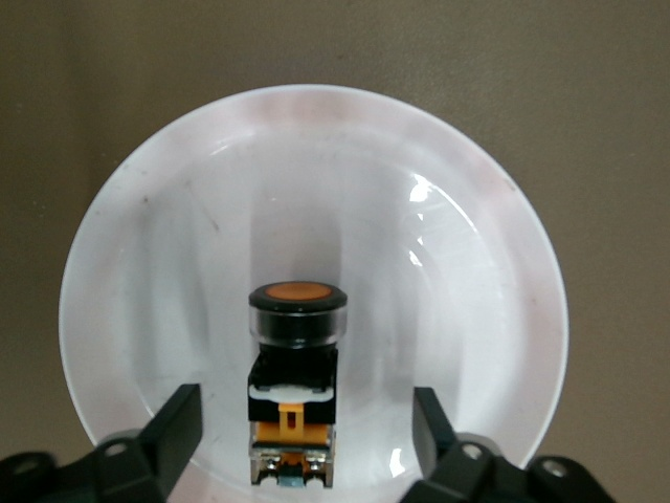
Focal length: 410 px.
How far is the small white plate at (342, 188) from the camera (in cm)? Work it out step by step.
Physical size ≈ 17.9 cm
Edge pixels: (62, 293), (563, 293)
Apparent size = 563 - 62 = 501 px
Depth = focal length × physical size / apparent size = 410 × 17.9 / 501 = 14.6 cm
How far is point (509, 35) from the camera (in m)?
0.144
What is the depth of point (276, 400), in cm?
13.1
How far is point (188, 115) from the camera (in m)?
0.134
